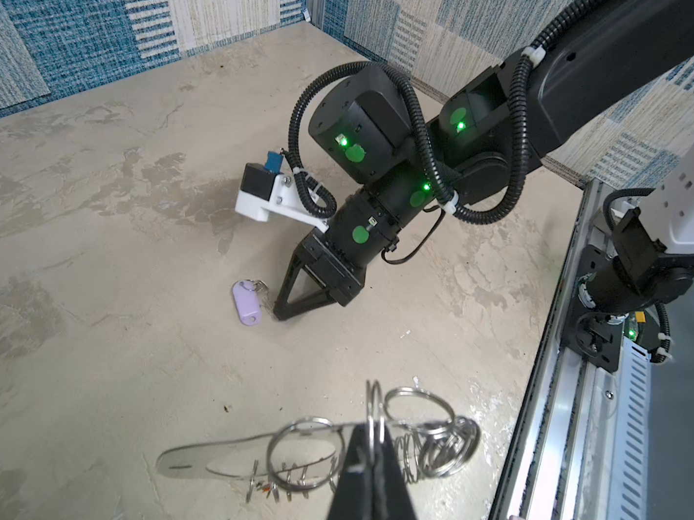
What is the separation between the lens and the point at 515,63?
0.688 ft

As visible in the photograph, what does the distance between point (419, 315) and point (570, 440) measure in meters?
0.202

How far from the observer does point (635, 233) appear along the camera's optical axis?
14.10 inches

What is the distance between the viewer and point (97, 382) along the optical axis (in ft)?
0.995

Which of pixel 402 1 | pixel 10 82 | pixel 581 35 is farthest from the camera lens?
pixel 402 1

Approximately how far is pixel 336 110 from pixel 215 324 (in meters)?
0.231

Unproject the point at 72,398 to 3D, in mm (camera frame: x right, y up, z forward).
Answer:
(-227, -108, 294)

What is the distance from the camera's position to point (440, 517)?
0.940ft

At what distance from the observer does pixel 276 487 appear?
0.282 m

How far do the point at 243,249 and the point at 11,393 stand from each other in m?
0.215

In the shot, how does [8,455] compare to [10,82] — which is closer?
[8,455]

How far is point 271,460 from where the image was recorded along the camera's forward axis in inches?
11.45

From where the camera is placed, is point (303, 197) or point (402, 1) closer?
point (303, 197)

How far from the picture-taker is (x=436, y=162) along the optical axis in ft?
0.797

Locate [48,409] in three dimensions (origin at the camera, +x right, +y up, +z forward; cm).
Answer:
(-24.0, -11.3, 28.8)

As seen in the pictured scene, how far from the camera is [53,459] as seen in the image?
0.892 feet

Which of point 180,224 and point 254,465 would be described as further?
point 180,224

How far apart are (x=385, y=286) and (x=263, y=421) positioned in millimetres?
188

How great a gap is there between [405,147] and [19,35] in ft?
1.719

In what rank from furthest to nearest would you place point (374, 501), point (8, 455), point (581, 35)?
point (8, 455)
point (581, 35)
point (374, 501)

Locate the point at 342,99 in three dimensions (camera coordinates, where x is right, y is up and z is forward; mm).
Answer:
(-2, 110, 238)

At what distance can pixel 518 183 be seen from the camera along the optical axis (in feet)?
0.707

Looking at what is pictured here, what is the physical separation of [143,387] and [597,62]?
418 millimetres
